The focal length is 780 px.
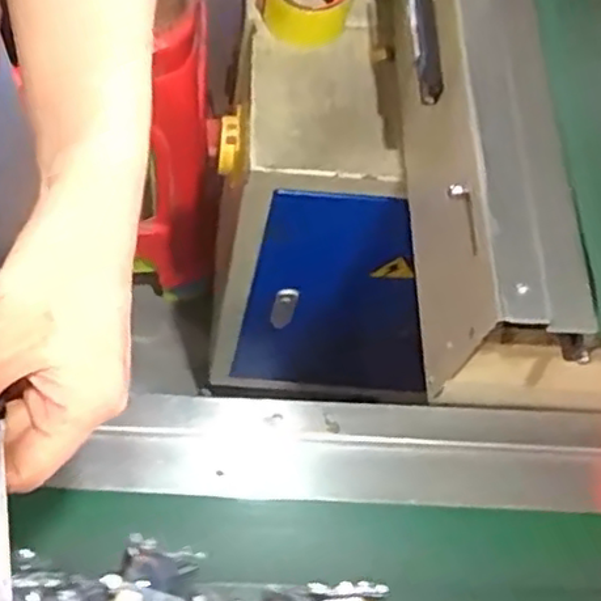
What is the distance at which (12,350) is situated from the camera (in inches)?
10.63

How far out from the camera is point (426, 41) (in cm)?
74.2

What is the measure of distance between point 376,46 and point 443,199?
272 millimetres

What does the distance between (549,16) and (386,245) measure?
0.320m

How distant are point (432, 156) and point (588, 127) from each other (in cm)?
11.7

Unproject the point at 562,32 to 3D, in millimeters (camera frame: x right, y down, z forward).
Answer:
(204, -215, 708)

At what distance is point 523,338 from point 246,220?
0.331 meters

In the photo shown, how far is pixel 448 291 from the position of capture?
0.648 m

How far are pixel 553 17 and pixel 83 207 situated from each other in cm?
55.3

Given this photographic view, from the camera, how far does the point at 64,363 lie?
0.887ft

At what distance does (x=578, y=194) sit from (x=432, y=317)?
0.139 meters

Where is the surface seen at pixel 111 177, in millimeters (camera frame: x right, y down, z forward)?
(-71, -46, 289)

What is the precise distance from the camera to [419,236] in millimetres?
731

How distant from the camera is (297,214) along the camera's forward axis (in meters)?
0.977

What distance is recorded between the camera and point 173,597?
0.504 meters

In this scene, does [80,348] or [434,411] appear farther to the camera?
[434,411]

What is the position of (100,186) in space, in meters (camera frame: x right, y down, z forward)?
(-0.075, -0.042, 0.285)

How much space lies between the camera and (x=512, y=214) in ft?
1.961

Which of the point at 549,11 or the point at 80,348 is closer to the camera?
the point at 80,348

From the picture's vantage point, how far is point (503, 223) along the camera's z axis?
1.929 feet
